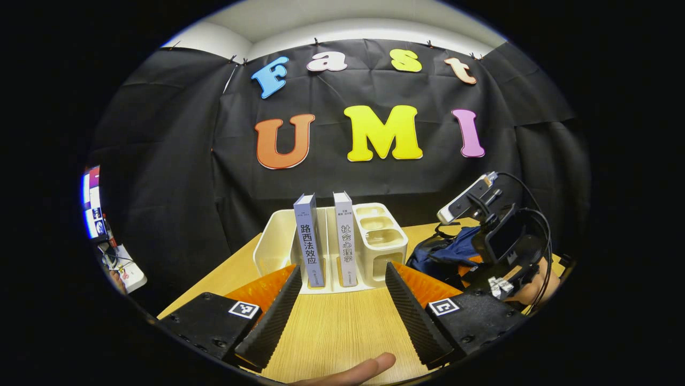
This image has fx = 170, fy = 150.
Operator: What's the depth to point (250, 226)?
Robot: Approximately 77.7 centimeters.
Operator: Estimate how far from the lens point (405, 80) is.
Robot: Point (405, 80) sits about 63.8 centimeters away.
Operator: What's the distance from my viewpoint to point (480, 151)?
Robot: It's 62.2 centimeters away.
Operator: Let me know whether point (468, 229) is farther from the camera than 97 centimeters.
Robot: no
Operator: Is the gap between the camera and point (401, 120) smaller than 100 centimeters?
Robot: yes
